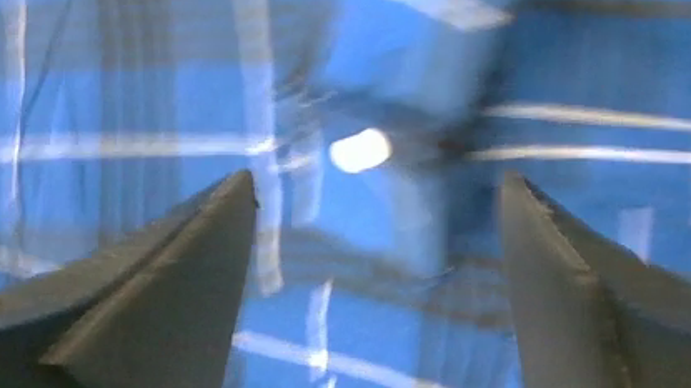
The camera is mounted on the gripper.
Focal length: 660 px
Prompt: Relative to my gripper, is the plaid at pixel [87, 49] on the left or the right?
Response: Hmm, left.

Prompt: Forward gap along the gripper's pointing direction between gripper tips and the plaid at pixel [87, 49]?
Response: 4.9 inches from the fingertips.

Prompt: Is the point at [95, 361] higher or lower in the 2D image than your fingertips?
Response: The point at [95, 361] is lower in the 2D image.

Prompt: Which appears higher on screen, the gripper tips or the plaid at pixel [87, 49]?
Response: In the photo, the plaid at pixel [87, 49] appears higher than the gripper tips.

